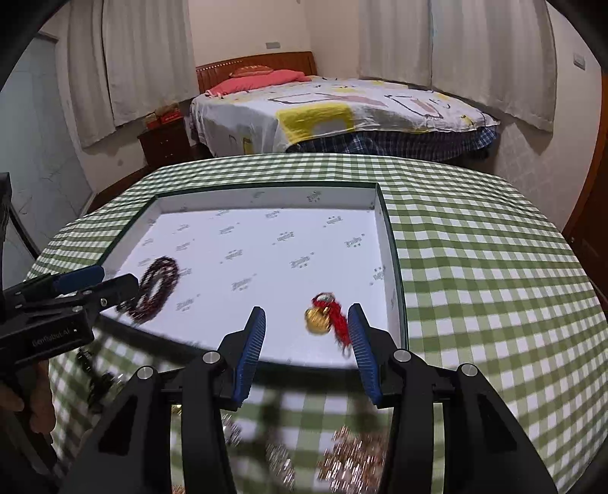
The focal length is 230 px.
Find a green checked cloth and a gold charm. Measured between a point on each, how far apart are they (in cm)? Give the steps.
Green checked cloth: pixel (499, 294), depth ≈ 17.5 cm
Gold charm: pixel (317, 319), depth ≈ 17.3 cm
Offset across the image ≈ 18.8 cm
Depth offset = 17.5 − 17.3 = 0.2 cm
Distance = √(offset across the image² + depth offset²) = √(18.8² + 0.2²) = 18.8 cm
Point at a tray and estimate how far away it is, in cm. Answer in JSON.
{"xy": [269, 246], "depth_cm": 24.8}
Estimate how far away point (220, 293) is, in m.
0.206
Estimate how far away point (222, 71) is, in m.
1.730
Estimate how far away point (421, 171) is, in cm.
40.1
